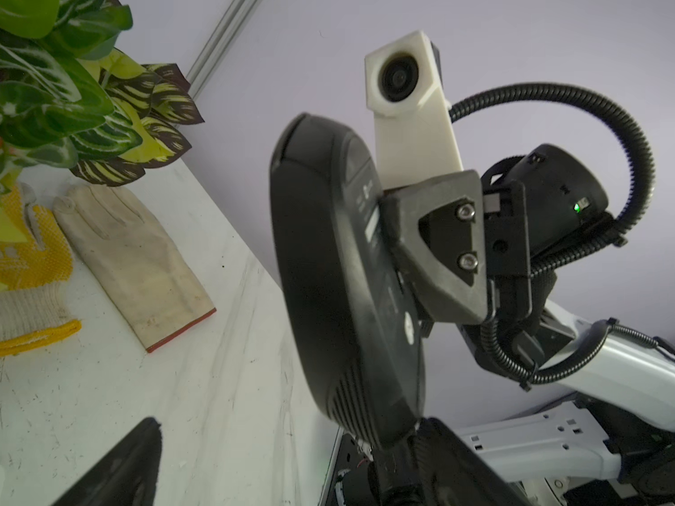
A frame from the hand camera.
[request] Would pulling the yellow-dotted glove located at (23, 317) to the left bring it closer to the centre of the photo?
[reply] no
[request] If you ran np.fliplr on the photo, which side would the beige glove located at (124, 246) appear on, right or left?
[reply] right
